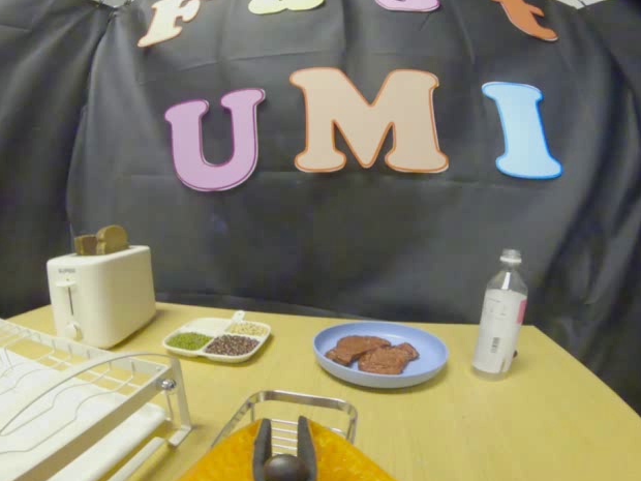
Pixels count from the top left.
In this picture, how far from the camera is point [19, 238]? Estimated at 71.9 cm.
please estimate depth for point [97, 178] 88.9 cm or so.
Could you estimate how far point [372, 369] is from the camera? Close to 40.0 cm.
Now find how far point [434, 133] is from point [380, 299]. The distance is about 44.1 cm.
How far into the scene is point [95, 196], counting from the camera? Somewhere near 89.3 cm.
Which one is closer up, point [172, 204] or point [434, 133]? Point [434, 133], it seems.
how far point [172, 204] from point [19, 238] The distance is about 51.9 cm.
